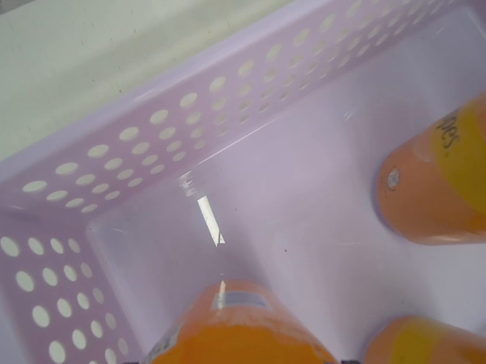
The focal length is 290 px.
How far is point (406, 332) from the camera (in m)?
0.163
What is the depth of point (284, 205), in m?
0.194
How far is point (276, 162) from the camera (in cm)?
19.7
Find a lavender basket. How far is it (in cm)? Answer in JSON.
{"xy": [211, 180], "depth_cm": 19.4}
